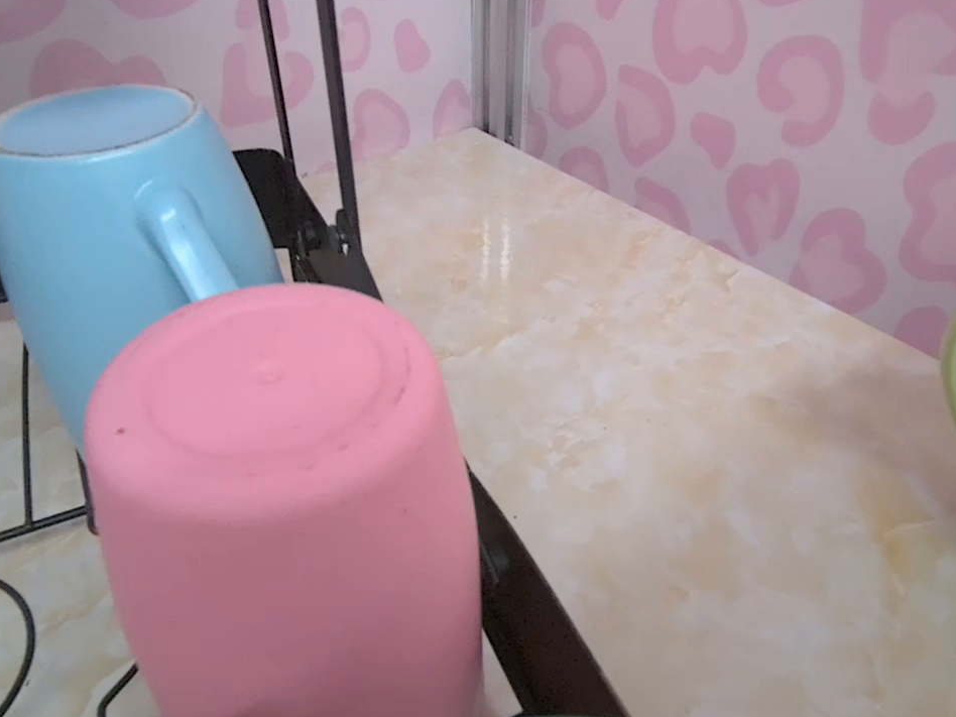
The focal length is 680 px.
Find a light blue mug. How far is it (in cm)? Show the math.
Pixel: (123, 216)
Edges: (8, 296), (248, 187)
Span in pixels = √((248 − 8)² + (296 − 187)²) = 264 px
Actual span ≈ 7.2 cm
Distance = focal length × actual span ÷ span in pixels = 680 × 7.2 ÷ 264 = 18.5 cm
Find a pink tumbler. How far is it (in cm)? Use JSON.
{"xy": [277, 473], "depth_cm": 10.2}
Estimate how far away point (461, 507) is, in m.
0.132
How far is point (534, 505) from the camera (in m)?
0.271
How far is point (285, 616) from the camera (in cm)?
10.8
